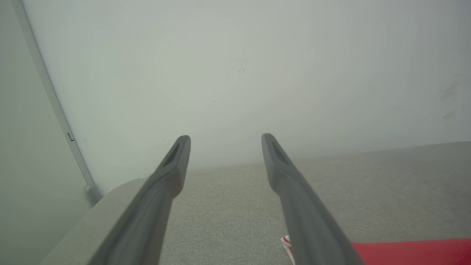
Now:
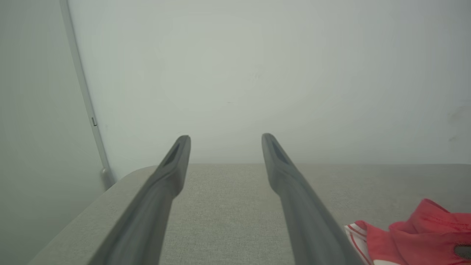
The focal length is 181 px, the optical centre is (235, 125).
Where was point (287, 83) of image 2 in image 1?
[274, 75]
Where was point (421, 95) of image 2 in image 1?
[413, 75]
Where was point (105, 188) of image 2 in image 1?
[91, 205]
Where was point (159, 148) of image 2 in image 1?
[145, 157]
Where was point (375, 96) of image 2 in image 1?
[366, 80]
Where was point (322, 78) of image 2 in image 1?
[309, 66]
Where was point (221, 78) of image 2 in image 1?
[203, 76]
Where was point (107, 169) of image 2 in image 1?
[92, 185]
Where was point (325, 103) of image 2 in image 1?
[316, 93]
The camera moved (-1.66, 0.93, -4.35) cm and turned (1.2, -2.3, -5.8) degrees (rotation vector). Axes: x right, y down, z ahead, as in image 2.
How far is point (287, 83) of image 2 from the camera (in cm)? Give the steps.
In image 1: (274, 75)
Lens distortion: small
Corrected for the turn = (274, 75) rotated by (-1.2, 2.3, 5.8) degrees = (286, 83)
Parallax in x = 286 − 287 = -1 px, too small to triangulate
Estimated depth ≈ 63.0 cm
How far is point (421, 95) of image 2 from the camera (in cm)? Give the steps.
In image 1: (413, 75)
Lens distortion: too large to triangulate
Estimated depth ≈ 60.9 cm
